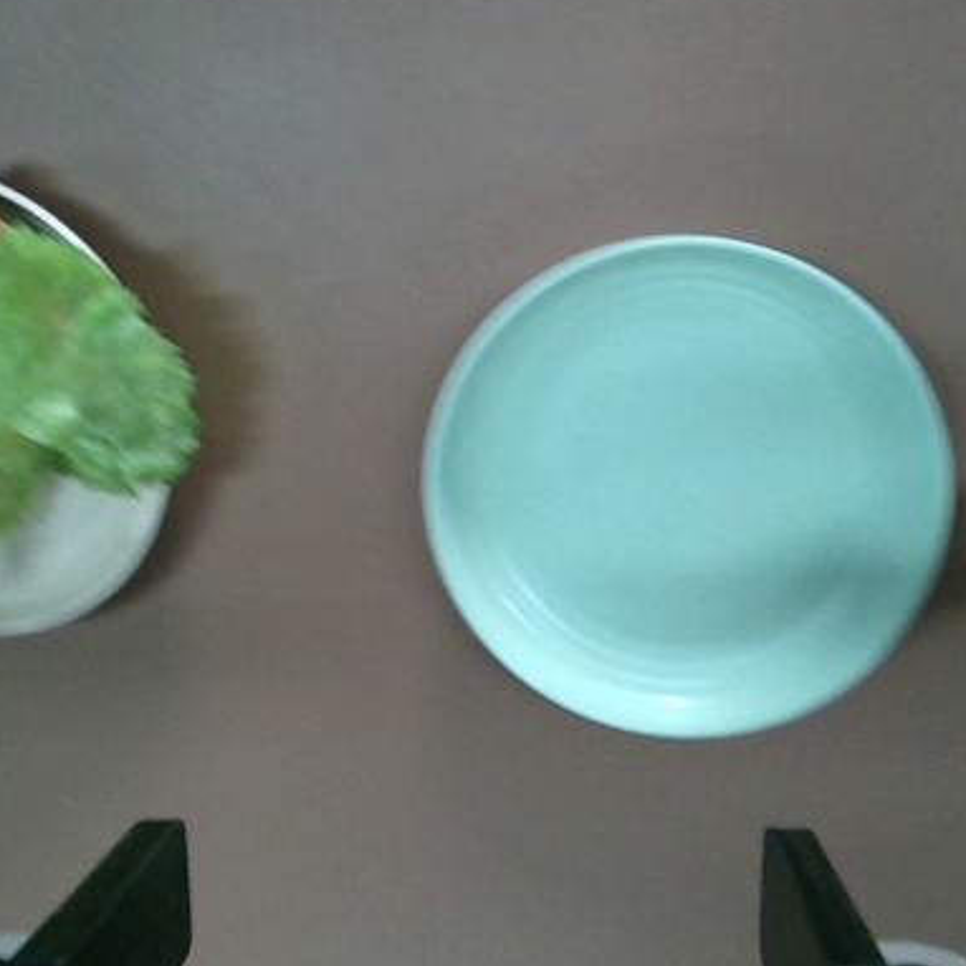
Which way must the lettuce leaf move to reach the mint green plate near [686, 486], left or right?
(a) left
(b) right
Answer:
b
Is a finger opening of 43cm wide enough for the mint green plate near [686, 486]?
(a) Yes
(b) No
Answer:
a
